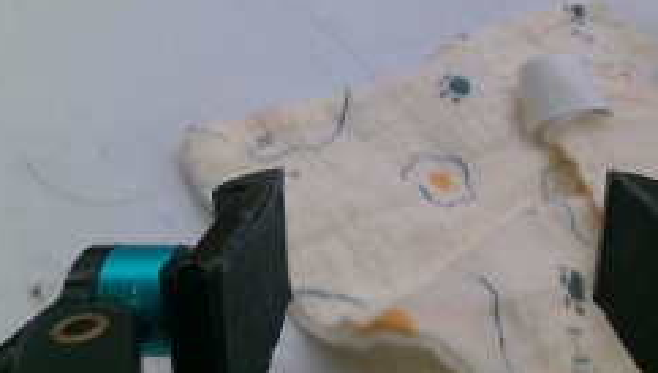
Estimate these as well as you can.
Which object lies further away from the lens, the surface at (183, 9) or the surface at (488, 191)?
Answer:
The surface at (183, 9).
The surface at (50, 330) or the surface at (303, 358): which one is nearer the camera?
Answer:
The surface at (50, 330).
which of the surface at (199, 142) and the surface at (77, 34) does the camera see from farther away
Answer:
The surface at (77, 34).
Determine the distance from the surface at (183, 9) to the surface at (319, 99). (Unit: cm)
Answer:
8.4 centimeters.
